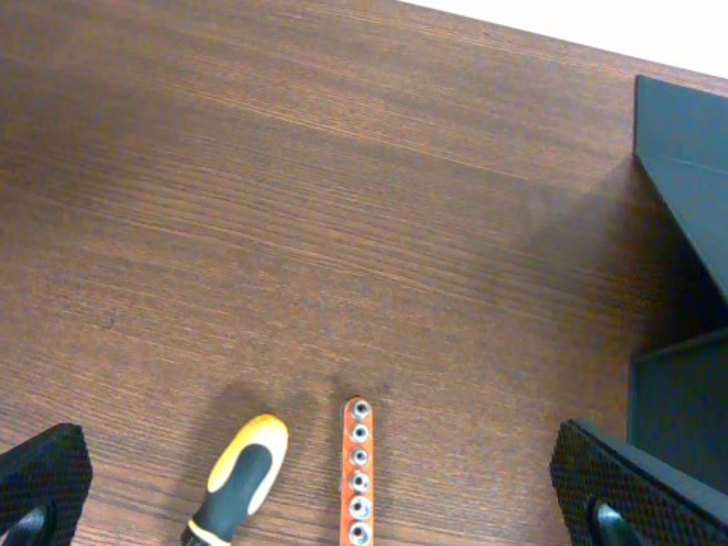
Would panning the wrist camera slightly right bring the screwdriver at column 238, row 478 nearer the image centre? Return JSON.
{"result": "no"}
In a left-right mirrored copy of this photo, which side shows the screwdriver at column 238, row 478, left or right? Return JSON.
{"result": "right"}
